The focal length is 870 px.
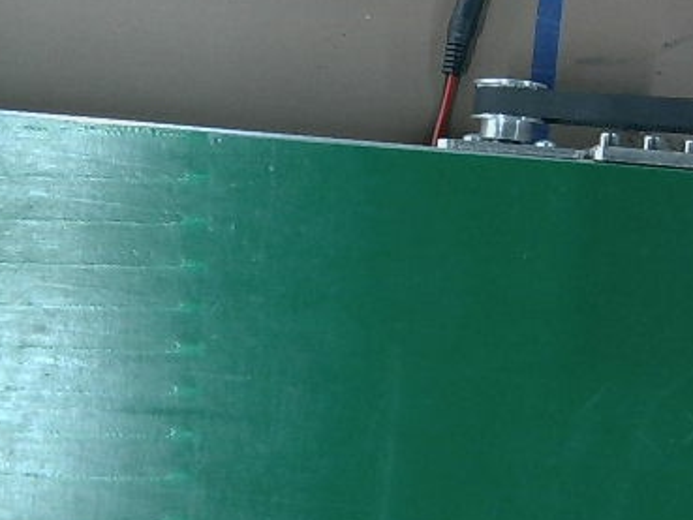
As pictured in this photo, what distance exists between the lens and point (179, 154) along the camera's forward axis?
1.009 ft

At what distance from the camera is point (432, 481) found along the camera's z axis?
0.306 meters

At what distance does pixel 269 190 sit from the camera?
0.305m

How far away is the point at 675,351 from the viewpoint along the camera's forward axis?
0.968 feet

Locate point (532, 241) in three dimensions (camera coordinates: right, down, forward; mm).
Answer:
(64, -7, 297)

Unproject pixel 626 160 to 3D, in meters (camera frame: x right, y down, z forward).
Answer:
(0.094, -0.034, 0.288)

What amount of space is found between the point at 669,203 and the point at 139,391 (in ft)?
0.647

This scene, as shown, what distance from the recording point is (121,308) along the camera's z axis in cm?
31.5

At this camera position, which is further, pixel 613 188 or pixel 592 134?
pixel 592 134

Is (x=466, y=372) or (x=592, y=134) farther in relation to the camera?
(x=592, y=134)

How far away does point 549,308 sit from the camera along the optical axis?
0.299 meters

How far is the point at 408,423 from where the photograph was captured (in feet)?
1.005

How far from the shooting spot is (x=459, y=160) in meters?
0.297

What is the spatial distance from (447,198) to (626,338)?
79mm

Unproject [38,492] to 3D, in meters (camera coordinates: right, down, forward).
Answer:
(-0.111, 0.084, 0.320)

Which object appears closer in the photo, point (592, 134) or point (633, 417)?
point (633, 417)

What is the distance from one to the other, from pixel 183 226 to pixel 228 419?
7.1 centimetres

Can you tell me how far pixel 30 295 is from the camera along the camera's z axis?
0.317m

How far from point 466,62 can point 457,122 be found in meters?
0.025

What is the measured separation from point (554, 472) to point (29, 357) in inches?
7.56

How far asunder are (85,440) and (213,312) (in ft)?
0.217
